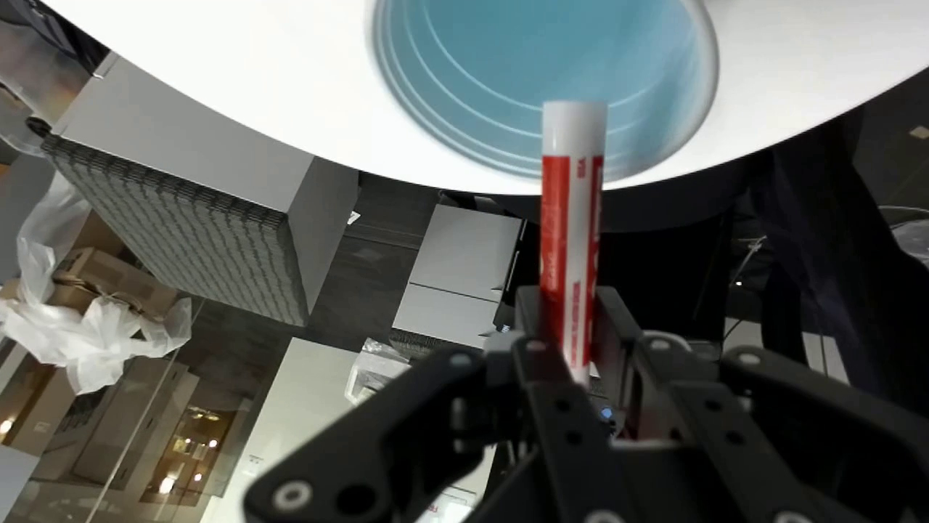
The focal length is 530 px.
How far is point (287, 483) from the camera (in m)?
0.085
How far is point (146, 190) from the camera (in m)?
1.055
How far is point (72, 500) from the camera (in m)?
4.129
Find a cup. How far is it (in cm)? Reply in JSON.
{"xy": [522, 51], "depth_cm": 18.2}
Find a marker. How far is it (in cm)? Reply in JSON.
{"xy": [571, 211], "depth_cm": 14.7}
